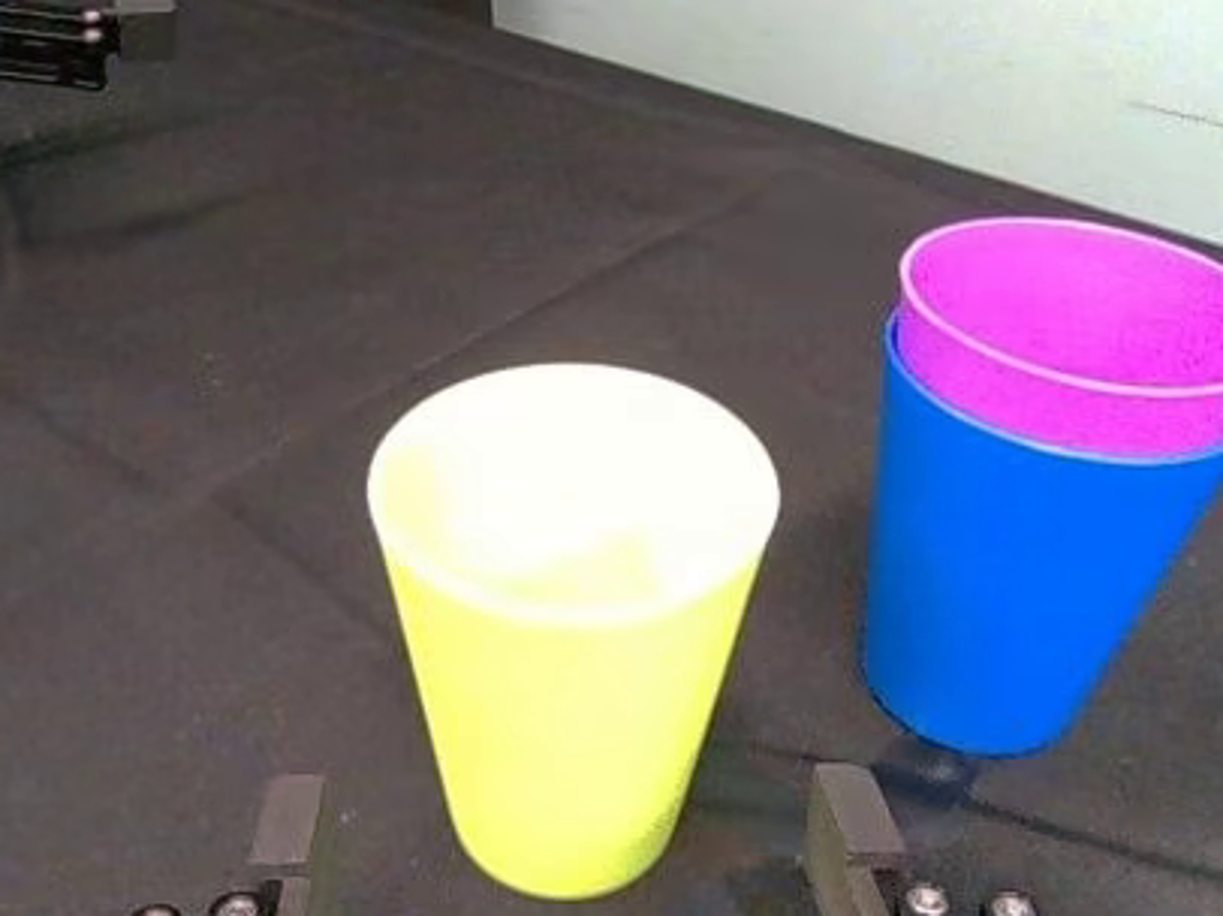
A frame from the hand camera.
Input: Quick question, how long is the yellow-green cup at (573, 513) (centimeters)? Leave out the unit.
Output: 8.9
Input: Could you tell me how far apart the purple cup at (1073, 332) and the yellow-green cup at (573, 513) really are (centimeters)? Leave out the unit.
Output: 11.0
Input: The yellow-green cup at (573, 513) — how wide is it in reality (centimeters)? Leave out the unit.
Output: 5.4
